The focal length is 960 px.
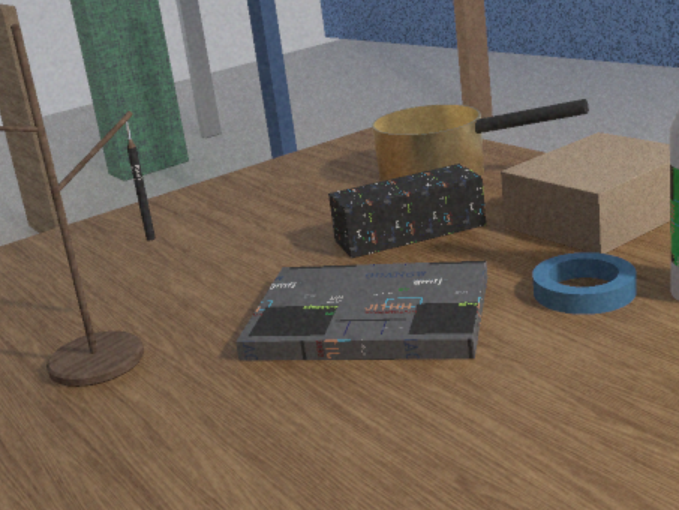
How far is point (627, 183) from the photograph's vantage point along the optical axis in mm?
1178

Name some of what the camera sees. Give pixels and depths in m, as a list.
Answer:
- pen (140,191): 1.088 m
- box (406,210): 1.273 m

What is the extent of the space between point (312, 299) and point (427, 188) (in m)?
0.259

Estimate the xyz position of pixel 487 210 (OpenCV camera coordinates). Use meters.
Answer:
(0.210, -0.063, 1.369)

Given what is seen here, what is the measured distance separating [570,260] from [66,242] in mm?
568

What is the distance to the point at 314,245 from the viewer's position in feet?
4.373

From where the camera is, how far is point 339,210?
4.174ft

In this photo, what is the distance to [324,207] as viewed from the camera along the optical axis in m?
1.469

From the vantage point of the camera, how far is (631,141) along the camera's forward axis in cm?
131.3

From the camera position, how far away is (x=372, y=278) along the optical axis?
1147mm

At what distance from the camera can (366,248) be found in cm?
127.3

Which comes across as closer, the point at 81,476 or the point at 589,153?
the point at 81,476

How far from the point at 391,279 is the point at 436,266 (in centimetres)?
6.0

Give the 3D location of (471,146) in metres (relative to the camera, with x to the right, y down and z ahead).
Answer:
(0.200, -0.165, 1.462)

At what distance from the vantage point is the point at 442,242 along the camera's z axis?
1.284 meters

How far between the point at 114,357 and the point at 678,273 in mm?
617
